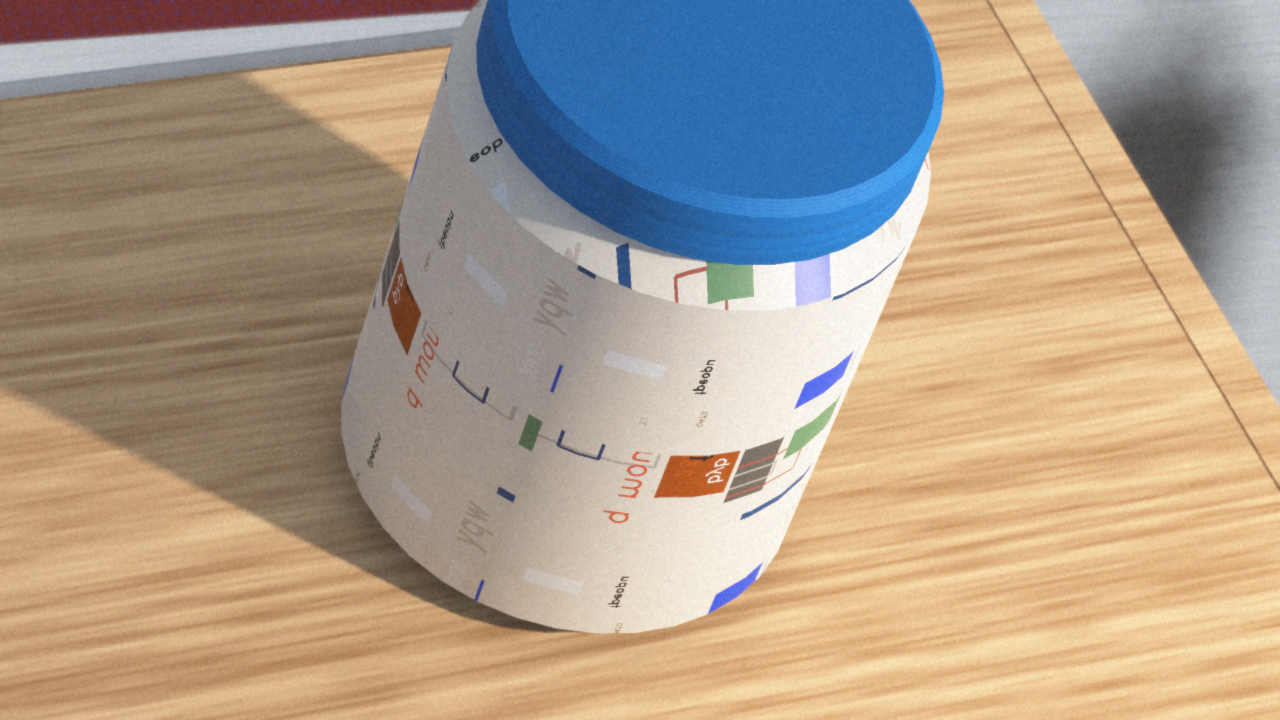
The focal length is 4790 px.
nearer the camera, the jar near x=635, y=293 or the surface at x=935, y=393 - The jar near x=635, y=293.
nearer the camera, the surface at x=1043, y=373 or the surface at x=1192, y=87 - The surface at x=1043, y=373.
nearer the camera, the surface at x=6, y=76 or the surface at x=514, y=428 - The surface at x=514, y=428.
